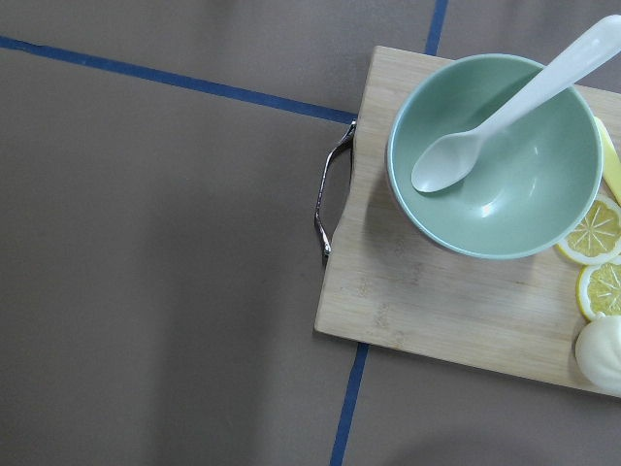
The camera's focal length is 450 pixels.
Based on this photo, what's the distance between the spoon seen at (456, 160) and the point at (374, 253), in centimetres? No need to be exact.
10cm
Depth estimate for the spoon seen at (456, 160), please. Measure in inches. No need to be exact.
13in
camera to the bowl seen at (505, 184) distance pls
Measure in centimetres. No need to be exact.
34cm
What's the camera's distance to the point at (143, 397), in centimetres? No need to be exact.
37cm
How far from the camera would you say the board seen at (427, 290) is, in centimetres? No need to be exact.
36cm
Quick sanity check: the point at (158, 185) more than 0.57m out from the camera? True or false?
false
